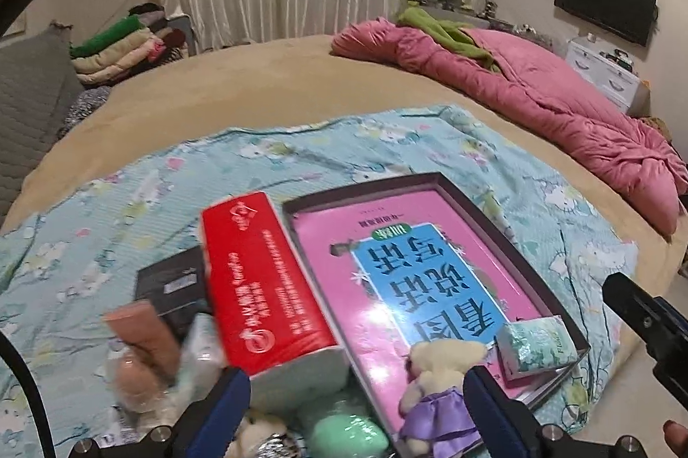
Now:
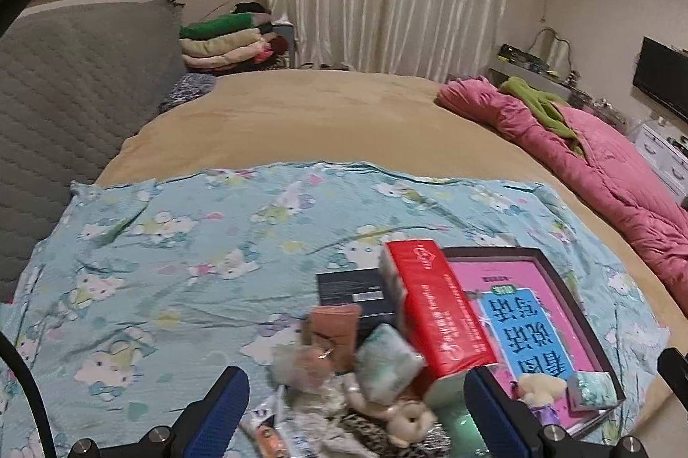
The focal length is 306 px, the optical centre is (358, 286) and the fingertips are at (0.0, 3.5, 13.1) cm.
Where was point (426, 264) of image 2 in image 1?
[243, 225]
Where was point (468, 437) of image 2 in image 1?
[330, 448]
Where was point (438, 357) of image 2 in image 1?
[240, 351]
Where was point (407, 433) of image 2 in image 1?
[232, 456]
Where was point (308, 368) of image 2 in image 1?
[123, 384]
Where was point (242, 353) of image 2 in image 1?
[97, 375]
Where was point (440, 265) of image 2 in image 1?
[263, 221]
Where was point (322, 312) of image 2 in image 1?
[113, 318]
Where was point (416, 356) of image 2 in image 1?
[207, 354]
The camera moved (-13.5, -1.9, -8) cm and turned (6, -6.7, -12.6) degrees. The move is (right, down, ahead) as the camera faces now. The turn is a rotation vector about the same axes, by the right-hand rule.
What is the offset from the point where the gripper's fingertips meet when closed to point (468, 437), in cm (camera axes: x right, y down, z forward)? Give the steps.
Same point in image 1: (330, 448)
Lens distortion: too large to triangulate
Depth by eye ≈ 26.7 cm
Right of the camera ≈ 11.0 cm
Down from the camera ≈ 15.1 cm
From the fingertips = (right, down, depth) - fingertips = (11.0, 15.1, 26.7) - (0.0, 3.5, 13.1) = (11.0, 11.6, 13.6) cm
Is that point where the fingertips would close? no
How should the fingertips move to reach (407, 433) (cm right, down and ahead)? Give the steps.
Same point in image 1: (232, 456)
Lens distortion: too large to triangulate
Depth by eye ≈ 25.0 cm
Right of the camera ≈ 4.4 cm
Down from the camera ≈ 13.2 cm
From the fingertips = (right, down, depth) - fingertips = (4.4, 13.2, 25.0) - (0.0, 3.5, 13.1) = (4.4, 9.7, 11.9) cm
Is that point where the fingertips would close? no
